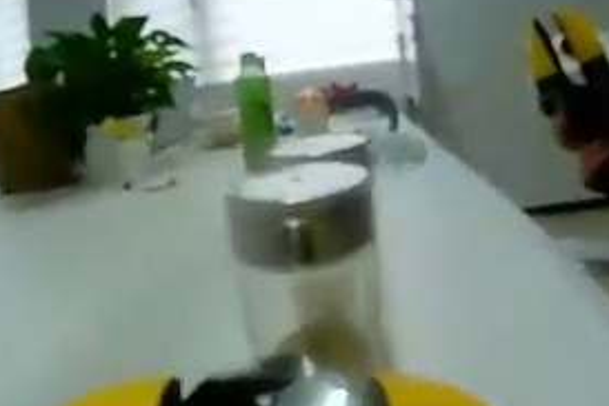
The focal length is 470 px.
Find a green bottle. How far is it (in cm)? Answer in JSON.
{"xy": [252, 87], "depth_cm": 81.2}
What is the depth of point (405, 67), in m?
2.26
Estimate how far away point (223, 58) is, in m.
2.56
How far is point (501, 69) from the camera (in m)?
2.21
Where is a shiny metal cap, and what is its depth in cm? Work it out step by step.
Pixel: (296, 216)
Opposite edges: (229, 226), (372, 206)
Span in the image = sqrt((372 - 229)**2 + (226 - 206)**2) = 144 px
Actual span ~ 5.1 cm
Depth = focal length * actual span / span in the image = 470 * 5.1 / 144 = 16.6 cm
